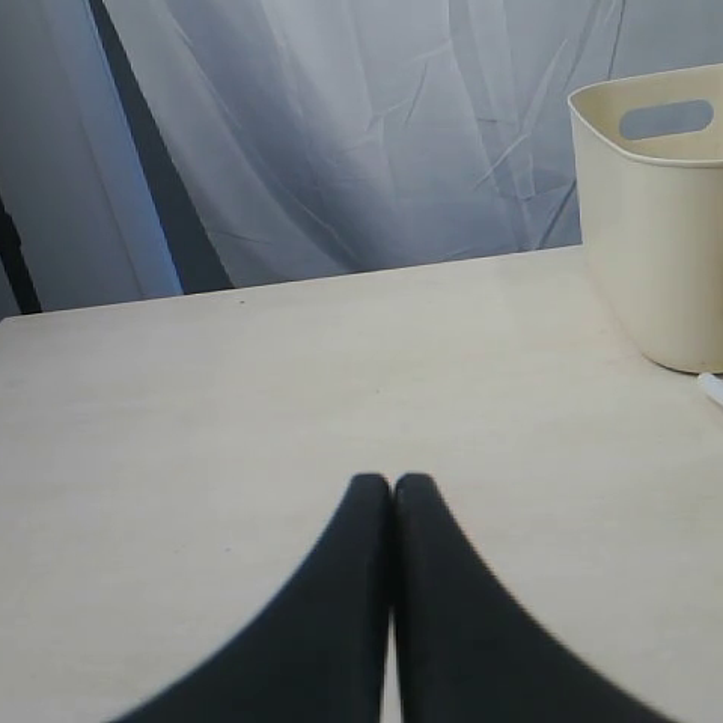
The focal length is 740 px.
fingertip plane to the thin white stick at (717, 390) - 309 mm
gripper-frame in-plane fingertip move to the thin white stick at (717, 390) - right 198 mm; down 122 mm
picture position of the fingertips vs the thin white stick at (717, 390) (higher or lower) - lower
